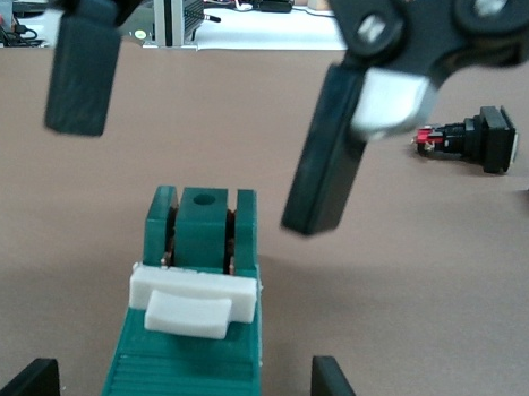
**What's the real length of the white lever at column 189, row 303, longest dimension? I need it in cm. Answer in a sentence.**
The true length of the white lever at column 189, row 303, not its pixel size, is 3.7 cm.

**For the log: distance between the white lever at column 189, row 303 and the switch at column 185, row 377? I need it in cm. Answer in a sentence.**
The segment joining the white lever at column 189, row 303 and the switch at column 185, row 377 has a length of 2.0 cm.

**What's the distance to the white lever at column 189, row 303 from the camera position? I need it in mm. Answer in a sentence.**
The z-distance from the camera to the white lever at column 189, row 303 is 126 mm.

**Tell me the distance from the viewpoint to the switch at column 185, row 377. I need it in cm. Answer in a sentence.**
From the lens, the switch at column 185, row 377 is about 12.0 cm away.

